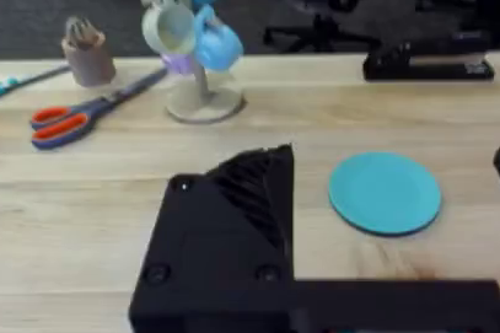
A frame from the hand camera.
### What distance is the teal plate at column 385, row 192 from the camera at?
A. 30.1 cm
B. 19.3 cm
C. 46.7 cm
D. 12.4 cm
C

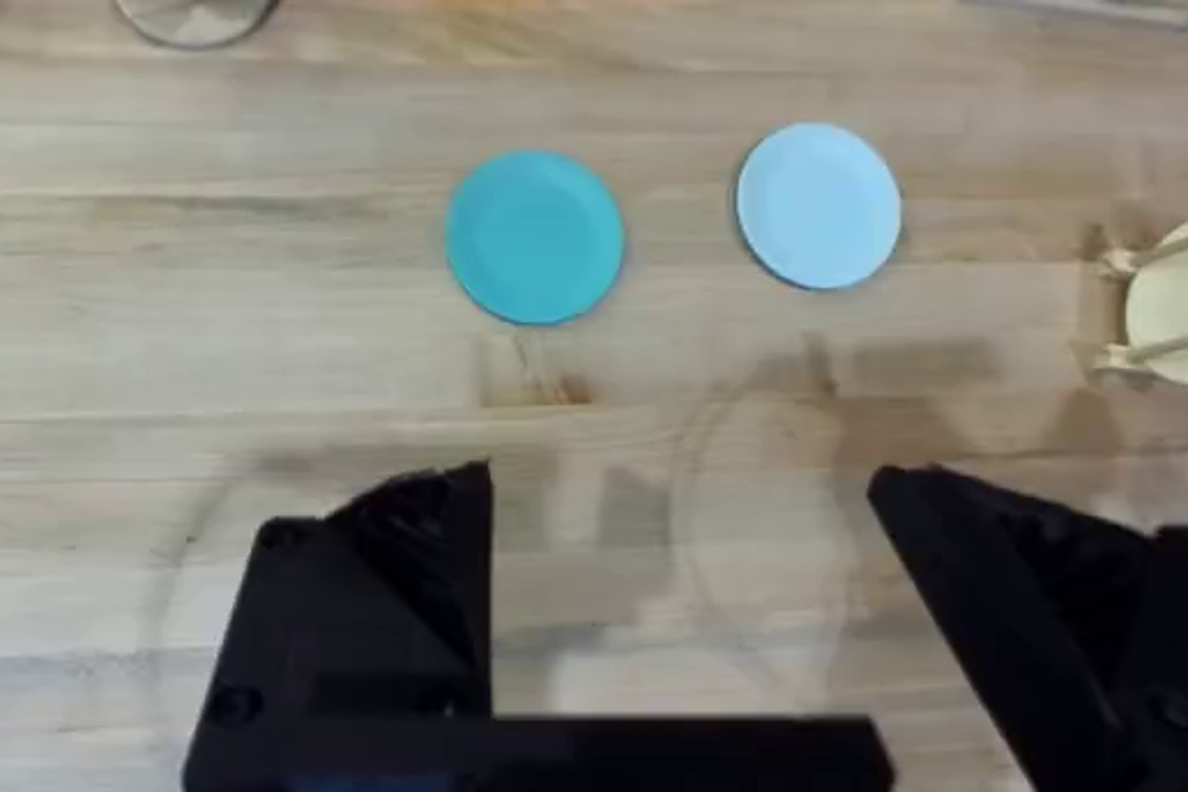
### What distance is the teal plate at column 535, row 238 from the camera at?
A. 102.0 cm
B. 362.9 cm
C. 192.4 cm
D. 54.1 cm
D

